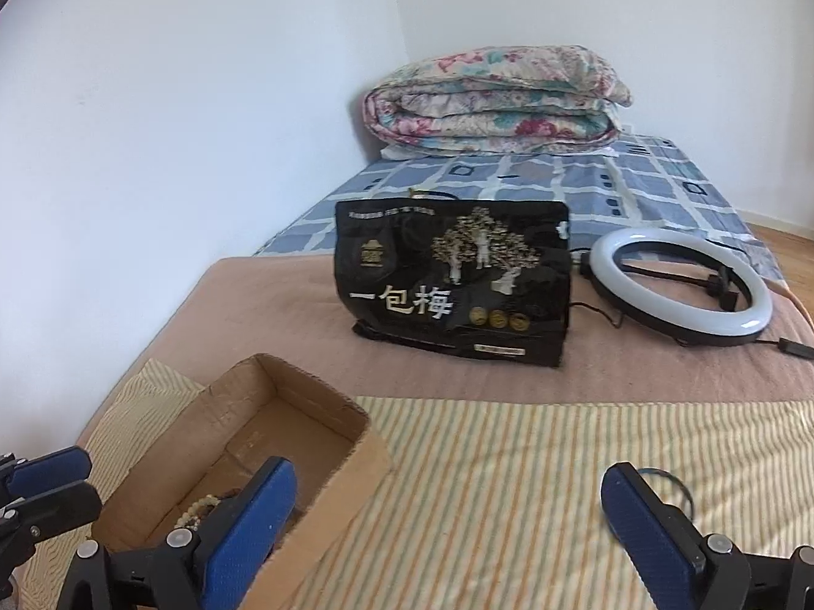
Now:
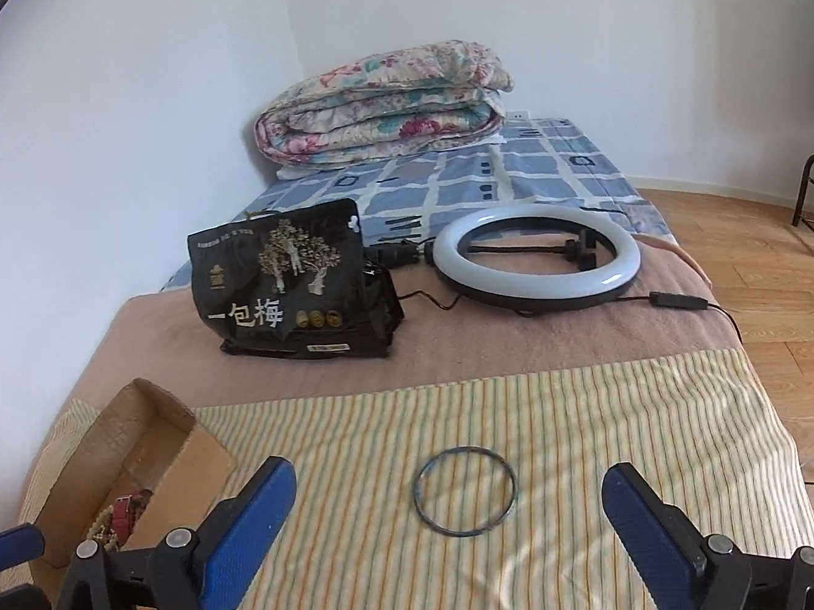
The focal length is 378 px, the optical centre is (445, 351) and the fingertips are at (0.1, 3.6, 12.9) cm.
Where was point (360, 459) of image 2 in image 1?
[547, 474]
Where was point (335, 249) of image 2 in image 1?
[535, 250]
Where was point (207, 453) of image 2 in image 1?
[371, 455]
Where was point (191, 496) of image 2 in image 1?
[346, 501]
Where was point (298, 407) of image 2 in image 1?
[469, 410]
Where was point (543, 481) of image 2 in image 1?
[713, 505]
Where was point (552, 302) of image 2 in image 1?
[707, 336]
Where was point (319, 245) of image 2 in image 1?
[516, 243]
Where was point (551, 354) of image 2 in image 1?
[708, 386]
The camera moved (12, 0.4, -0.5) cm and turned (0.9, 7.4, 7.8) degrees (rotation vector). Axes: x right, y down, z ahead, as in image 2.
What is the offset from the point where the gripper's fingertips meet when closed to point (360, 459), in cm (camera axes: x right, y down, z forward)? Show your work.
Match in image 1: (547, 474)
Lens distortion: too large to triangulate
Depth ~ 27.8 cm
Right of the camera ~ -6.6 cm
Down from the camera ~ 8.3 cm
From the fingertips = (right, down, depth) - fingertips = (-6.6, 8.3, 27.8) - (0.1, 3.6, 12.9) = (-6.7, 4.7, 14.9) cm
Between the fingers? no
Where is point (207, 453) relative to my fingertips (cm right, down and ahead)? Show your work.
Match in image 1: (371, 455)
Lens distortion: too large to triangulate
Depth ~ 25.3 cm
Right of the camera ~ -19.3 cm
Down from the camera ~ 8.3 cm
From the fingertips = (right, down, depth) - fingertips = (-19.3, 8.3, 25.3) - (0.1, 3.6, 12.9) = (-19.4, 4.7, 12.4) cm
Between the fingers? no
